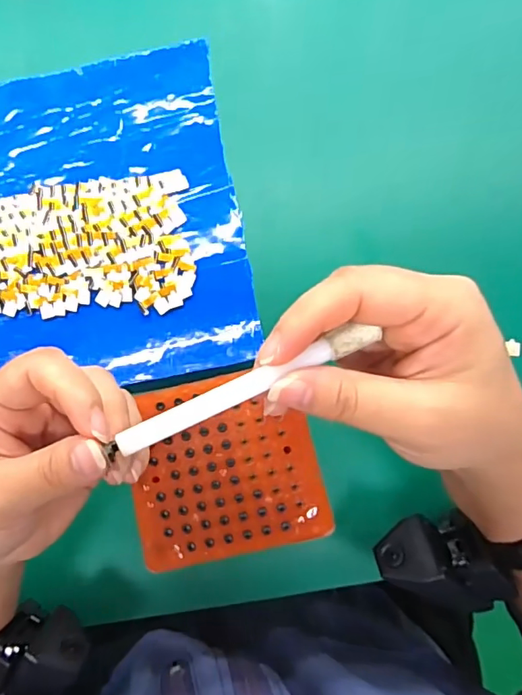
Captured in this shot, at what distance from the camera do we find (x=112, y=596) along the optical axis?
0.281 m

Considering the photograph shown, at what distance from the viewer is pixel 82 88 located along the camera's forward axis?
35.4 centimetres

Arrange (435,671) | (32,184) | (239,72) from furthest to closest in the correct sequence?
(239,72) > (32,184) > (435,671)

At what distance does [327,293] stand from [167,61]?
0.270 meters

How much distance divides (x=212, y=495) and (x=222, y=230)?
18.0 cm

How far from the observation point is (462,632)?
0.476 meters

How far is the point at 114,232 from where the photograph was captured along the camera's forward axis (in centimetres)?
33.1

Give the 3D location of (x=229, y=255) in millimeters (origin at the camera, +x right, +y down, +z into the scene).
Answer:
(-23, -58, 335)

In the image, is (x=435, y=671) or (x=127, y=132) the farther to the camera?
(x=127, y=132)

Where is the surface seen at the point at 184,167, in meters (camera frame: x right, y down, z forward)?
(-0.054, -0.118, 0.344)

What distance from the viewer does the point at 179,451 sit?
0.776ft

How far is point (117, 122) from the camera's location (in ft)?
1.155

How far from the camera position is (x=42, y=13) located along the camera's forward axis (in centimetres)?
36.4

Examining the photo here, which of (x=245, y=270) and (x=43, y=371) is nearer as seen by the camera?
(x=43, y=371)

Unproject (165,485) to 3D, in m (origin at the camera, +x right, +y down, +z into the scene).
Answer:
(-0.046, 0.066, 0.232)

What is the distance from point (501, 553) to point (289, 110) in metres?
0.296

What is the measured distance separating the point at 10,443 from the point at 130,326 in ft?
0.481

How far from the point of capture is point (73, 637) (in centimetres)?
23.9

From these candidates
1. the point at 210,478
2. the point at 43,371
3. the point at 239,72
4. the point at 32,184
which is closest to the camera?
the point at 43,371

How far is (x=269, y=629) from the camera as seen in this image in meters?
0.299

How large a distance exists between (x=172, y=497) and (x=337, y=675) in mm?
133

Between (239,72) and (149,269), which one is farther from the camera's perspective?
(239,72)

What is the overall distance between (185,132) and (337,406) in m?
0.250
